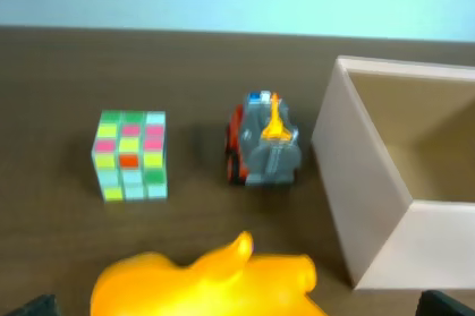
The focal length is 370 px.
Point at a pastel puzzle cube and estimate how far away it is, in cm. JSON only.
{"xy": [130, 142], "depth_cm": 28.5}
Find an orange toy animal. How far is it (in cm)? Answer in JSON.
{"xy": [223, 312], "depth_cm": 20.1}
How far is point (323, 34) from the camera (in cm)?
63.0
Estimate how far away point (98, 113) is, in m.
0.408
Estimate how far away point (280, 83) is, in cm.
49.8
